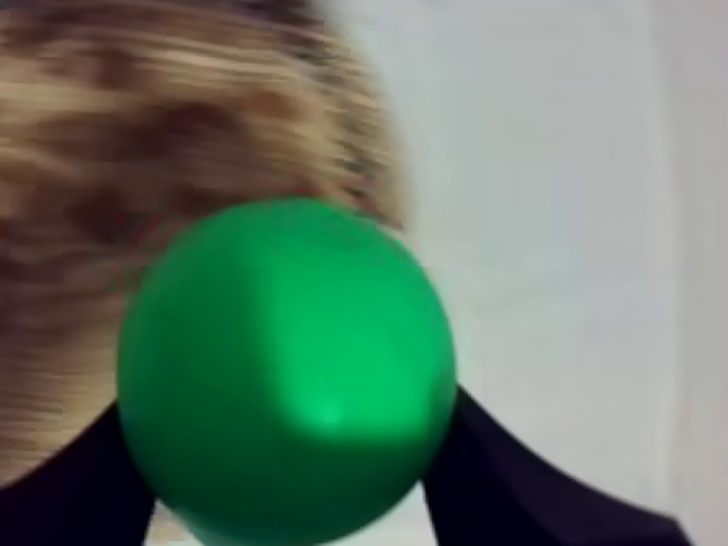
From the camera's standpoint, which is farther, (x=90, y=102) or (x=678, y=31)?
(x=678, y=31)

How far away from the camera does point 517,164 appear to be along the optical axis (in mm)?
365

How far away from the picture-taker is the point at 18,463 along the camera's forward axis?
263 millimetres

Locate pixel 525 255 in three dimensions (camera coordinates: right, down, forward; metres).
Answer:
(0.098, -0.010, 0.377)

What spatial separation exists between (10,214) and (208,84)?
111mm

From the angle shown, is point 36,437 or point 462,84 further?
point 462,84

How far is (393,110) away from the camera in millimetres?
326

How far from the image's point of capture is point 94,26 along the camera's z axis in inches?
10.06

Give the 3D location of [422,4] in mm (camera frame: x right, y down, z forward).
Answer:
(34, -146, 323)

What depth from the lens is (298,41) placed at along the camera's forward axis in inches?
11.55

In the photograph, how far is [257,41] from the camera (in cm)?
28.7

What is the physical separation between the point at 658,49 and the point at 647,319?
0.196 metres

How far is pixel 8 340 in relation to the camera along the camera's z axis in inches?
10.27

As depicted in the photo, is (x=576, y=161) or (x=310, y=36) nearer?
(x=310, y=36)

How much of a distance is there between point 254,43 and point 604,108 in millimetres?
234

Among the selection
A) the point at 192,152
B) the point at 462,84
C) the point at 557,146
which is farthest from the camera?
the point at 557,146

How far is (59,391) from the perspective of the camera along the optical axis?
0.898ft

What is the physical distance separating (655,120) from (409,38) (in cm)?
20.3

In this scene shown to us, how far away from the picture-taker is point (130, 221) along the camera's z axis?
27.9 centimetres

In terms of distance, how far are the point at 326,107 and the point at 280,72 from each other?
28 mm

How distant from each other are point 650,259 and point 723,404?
140 millimetres

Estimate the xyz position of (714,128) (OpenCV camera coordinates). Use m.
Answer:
(0.249, -0.100, 0.393)

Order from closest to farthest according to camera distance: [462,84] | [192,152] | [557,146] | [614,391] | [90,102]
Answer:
1. [90,102]
2. [192,152]
3. [462,84]
4. [557,146]
5. [614,391]
